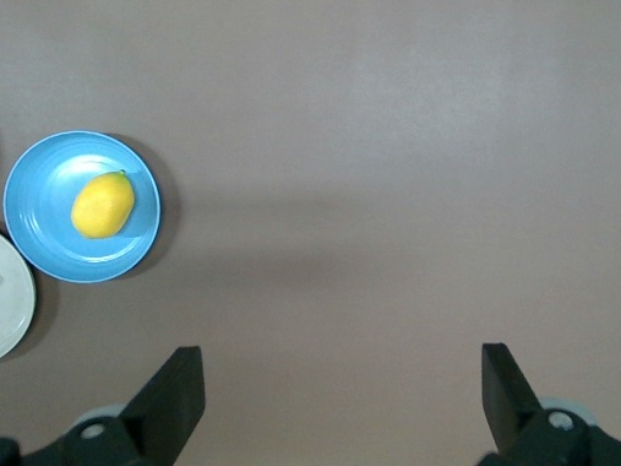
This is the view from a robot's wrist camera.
Someone mistakenly called the bigger of these two the smaller one. Which did they call smaller, the lemon or the plate at (49, 175)?
Answer: the plate
If the lemon were used as a stand-in for the size of the plate at (49, 175), would that underestimate or overestimate the size of the plate at (49, 175)?
Answer: underestimate
When the lemon is dragged toward the photo's centre, which side of it leads, right or left?
Answer: right
With the camera held level facing south, which way from centre lies the lemon, west or east?
Answer: east
